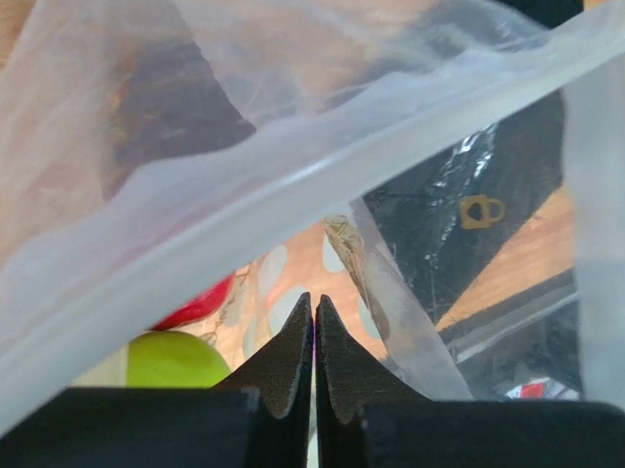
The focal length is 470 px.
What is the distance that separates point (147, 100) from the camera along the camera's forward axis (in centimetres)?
24.8

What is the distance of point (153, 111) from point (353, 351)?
0.199 meters

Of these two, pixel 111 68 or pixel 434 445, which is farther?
pixel 111 68

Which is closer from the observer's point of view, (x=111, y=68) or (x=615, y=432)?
(x=615, y=432)

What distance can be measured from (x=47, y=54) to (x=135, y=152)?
0.058 meters

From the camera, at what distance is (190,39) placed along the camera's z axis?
253 millimetres

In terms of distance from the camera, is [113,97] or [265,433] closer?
[265,433]

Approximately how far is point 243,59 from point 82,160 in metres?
0.101

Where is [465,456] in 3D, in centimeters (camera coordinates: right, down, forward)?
(1.0, 1.5, 3.1)

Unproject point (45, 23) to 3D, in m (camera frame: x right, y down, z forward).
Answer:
(-0.124, -0.098, 0.219)

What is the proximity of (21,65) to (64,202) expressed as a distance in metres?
0.065

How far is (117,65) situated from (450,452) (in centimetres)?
25.6

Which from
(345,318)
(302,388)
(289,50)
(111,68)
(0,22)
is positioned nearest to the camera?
(302,388)

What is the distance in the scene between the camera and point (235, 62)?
262 millimetres

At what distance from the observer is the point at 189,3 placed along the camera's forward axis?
25.0 cm

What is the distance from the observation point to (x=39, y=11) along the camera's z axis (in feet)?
0.709

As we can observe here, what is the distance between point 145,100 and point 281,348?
0.637 ft

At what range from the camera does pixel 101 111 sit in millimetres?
238

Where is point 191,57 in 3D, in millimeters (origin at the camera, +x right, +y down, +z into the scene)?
(-65, -96, 255)

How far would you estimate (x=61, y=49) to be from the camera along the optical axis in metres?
0.225

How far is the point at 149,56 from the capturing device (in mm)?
245

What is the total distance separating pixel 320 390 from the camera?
0.077 metres

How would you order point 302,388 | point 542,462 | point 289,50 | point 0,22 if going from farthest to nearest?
point 289,50, point 0,22, point 302,388, point 542,462
